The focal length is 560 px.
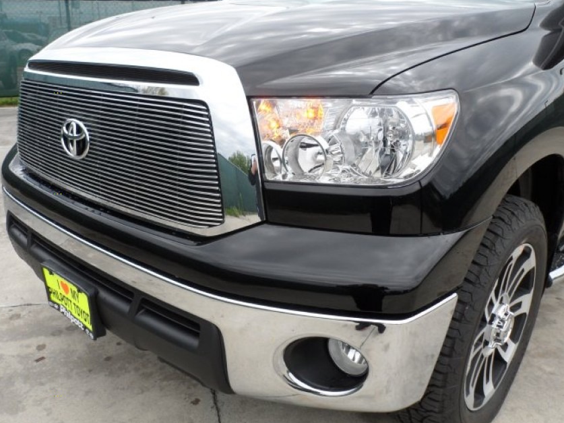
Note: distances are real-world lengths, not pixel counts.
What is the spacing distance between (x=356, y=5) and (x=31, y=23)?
407 inches

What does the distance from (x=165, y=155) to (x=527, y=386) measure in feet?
5.70

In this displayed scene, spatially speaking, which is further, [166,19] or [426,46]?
[166,19]

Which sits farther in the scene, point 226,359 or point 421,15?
point 421,15

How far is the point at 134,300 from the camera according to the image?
1.71 m

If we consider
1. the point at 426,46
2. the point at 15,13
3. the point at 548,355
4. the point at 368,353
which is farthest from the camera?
the point at 15,13

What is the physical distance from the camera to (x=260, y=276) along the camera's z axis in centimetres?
143

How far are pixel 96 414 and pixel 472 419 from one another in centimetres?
135

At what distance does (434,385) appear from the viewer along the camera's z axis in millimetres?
1647

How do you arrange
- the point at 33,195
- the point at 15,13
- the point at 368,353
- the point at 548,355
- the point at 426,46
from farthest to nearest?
1. the point at 15,13
2. the point at 548,355
3. the point at 33,195
4. the point at 426,46
5. the point at 368,353

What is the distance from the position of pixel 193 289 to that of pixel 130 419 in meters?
0.86

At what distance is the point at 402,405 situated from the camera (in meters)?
1.55

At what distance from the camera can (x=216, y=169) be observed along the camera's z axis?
4.93 ft

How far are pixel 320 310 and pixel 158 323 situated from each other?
0.53m

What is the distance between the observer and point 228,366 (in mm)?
1569

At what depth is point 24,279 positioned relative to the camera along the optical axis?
3188mm

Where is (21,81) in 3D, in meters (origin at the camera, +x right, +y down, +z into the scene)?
(-1.03, -0.52, 2.20)

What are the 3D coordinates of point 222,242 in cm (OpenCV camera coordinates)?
(-16, 8, 151)

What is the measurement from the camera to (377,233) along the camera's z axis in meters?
1.43

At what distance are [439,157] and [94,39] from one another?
4.22ft

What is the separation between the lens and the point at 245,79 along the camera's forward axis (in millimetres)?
1513

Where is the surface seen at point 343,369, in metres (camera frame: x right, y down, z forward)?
(0.18, 0.45, 1.62)

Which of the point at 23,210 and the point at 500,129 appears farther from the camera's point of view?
the point at 23,210
